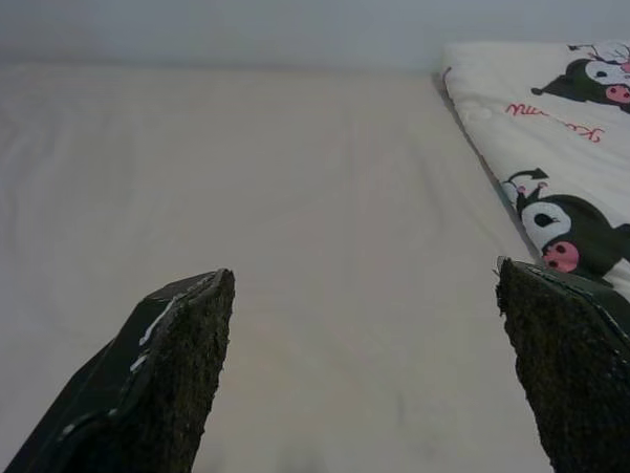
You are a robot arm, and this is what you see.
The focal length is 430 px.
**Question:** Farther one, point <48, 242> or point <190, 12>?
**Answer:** Point <190, 12>

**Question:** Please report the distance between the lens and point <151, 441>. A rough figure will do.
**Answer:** About 6 cm

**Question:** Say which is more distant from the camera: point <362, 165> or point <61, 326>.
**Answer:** Point <362, 165>

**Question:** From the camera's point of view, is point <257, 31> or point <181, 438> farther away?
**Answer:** Point <257, 31>

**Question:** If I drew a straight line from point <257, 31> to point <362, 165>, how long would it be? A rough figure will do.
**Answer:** About 42 cm

